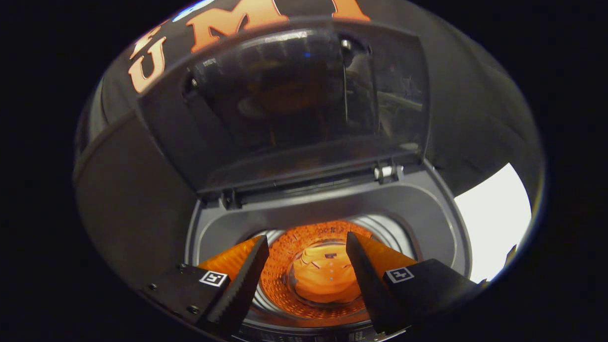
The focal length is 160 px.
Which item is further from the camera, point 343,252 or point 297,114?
point 343,252

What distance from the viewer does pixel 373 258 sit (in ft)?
0.294

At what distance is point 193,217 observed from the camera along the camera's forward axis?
20.5 cm

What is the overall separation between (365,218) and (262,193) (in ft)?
0.521

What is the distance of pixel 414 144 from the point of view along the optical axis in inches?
7.02

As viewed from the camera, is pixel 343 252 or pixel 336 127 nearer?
pixel 336 127

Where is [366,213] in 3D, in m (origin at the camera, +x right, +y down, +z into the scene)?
(0.092, 0.072, 0.221)

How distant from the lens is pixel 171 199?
0.195 metres

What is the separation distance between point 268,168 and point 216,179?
3.26 inches

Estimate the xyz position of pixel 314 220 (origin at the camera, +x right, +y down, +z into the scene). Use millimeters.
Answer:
(16, 83, 228)

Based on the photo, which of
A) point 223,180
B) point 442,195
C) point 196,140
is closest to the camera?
point 442,195

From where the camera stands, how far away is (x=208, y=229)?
0.189 meters

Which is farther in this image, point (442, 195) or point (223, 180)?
point (223, 180)

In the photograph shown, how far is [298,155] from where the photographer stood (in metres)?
0.193

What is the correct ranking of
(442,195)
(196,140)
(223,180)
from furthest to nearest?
(223,180), (196,140), (442,195)

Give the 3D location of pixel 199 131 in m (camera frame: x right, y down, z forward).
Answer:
(-0.133, -0.058, 0.171)

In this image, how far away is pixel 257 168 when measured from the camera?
0.661 feet

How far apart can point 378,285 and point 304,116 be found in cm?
17.9

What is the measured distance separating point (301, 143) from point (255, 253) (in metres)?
0.138

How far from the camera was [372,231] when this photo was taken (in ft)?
0.695

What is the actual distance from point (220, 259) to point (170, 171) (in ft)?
0.700

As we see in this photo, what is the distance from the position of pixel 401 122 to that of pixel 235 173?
8.86 inches

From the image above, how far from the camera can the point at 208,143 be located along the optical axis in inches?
7.14
